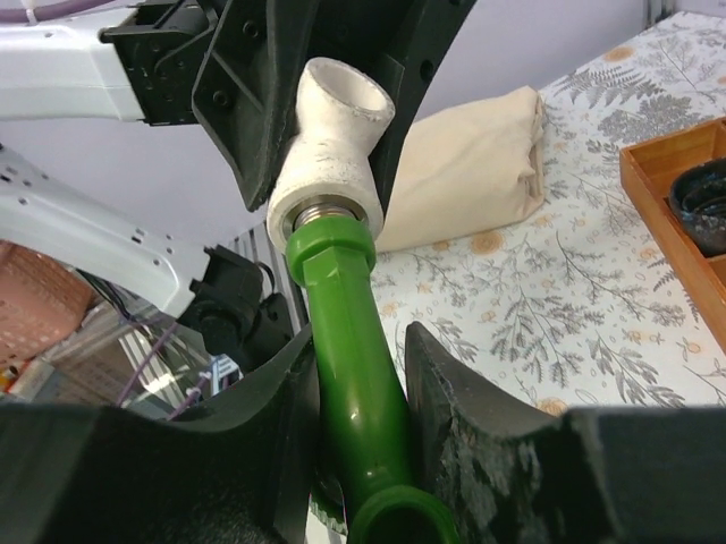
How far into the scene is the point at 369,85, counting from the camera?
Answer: 161 millimeters
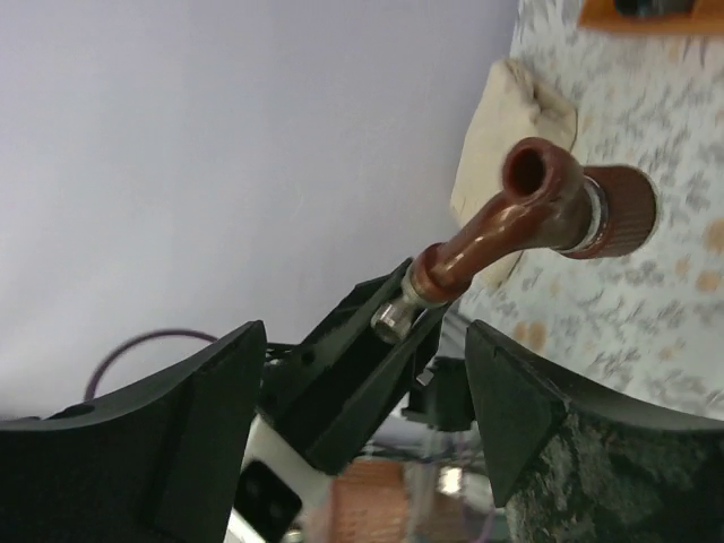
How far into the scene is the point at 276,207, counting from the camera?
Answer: 784 millimeters
